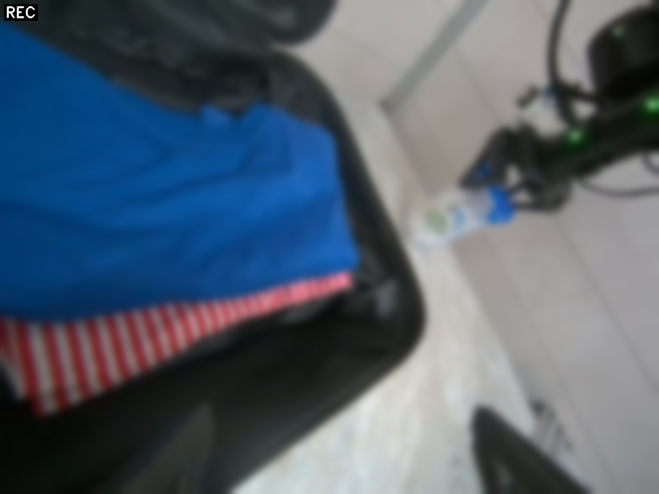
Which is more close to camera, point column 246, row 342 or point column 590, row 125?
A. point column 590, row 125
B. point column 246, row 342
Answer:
B.
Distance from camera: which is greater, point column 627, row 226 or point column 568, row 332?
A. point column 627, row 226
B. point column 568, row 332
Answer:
B.
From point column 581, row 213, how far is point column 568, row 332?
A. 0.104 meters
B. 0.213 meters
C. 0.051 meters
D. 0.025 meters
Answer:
B.
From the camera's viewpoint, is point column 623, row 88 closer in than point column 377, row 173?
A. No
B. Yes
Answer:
B.
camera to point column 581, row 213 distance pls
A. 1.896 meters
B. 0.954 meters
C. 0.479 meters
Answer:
C.
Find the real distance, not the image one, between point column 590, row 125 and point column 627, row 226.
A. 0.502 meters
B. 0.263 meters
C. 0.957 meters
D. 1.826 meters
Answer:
B.
